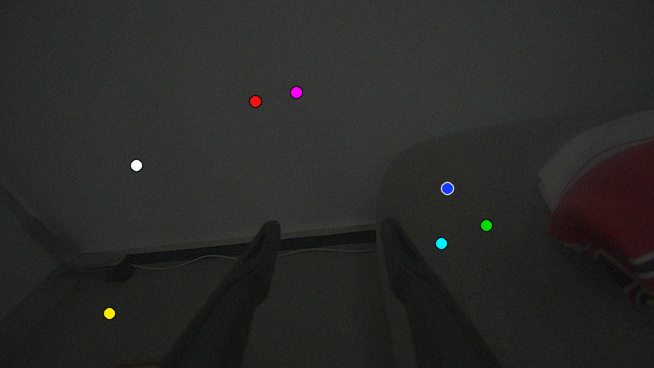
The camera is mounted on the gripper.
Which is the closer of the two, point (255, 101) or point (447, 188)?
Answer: point (447, 188)
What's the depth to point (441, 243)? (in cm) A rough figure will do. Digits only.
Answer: 21
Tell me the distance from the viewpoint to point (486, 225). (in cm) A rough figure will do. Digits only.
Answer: 20
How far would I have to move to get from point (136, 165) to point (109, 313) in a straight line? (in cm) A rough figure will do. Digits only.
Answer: 39
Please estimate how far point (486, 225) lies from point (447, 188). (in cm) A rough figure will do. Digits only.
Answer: 6
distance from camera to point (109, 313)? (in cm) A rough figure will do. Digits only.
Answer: 63
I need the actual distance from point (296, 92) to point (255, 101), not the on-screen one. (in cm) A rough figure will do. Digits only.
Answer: 8
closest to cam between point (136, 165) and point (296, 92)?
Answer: point (296, 92)
